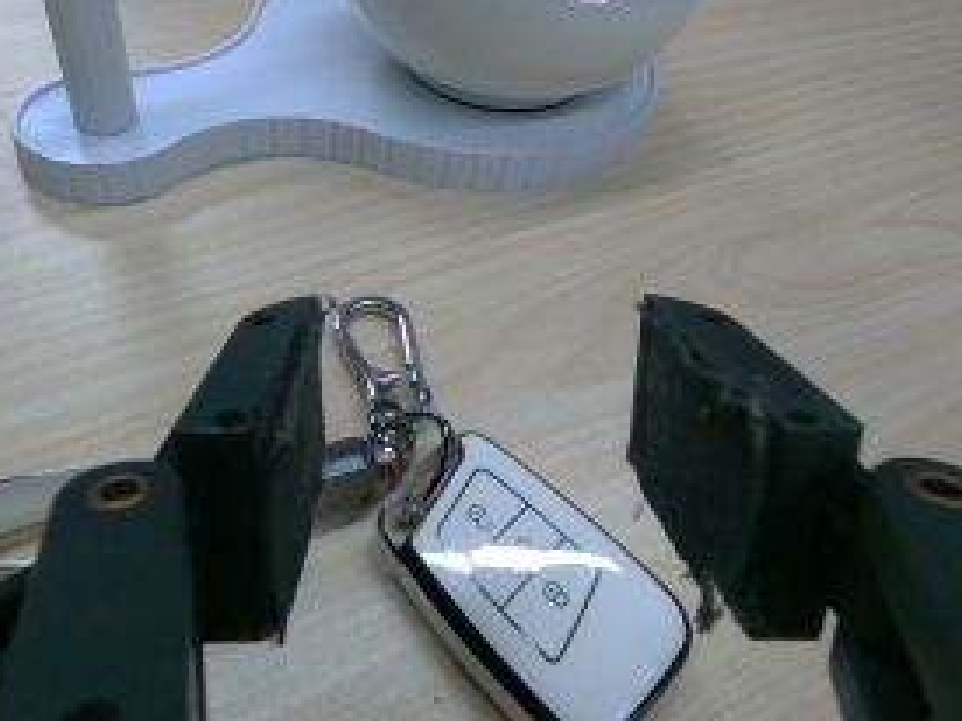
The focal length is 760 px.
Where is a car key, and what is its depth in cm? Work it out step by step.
Pixel: (536, 572)
Endpoints: (465, 666), (594, 523)
Size in pixels = √((594 − 465)² + (666 − 523)²) = 193 px
Real size ≈ 3.9 cm
Distance from the camera = focal length × real size / size in pixels = 760 × 3.9 / 193 = 15.4 cm
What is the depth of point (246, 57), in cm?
27.7
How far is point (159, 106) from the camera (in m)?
0.252
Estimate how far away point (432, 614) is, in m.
0.153
